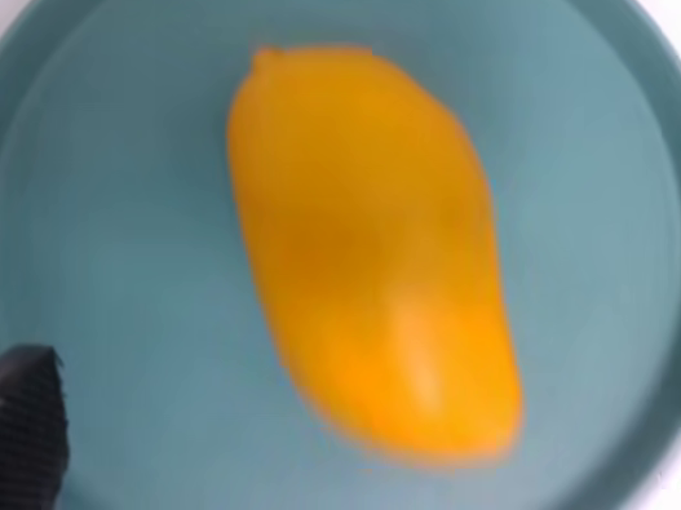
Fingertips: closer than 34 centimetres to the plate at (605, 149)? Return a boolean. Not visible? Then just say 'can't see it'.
true
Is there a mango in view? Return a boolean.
true
